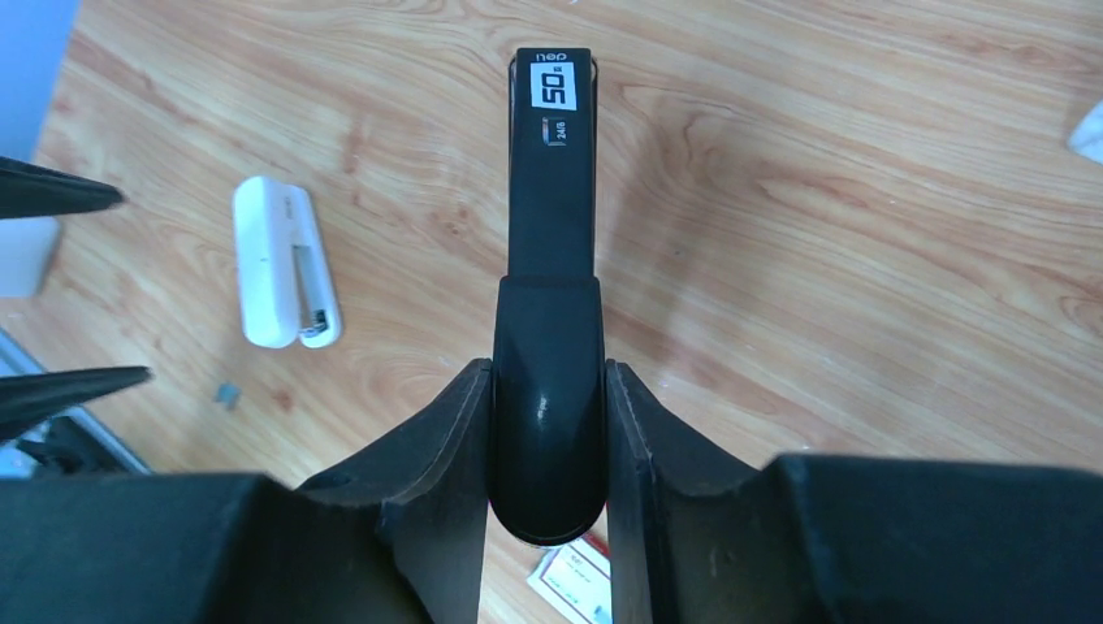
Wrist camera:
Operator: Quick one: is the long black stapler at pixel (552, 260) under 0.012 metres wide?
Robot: no
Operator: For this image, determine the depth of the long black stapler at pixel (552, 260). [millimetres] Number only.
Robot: 152
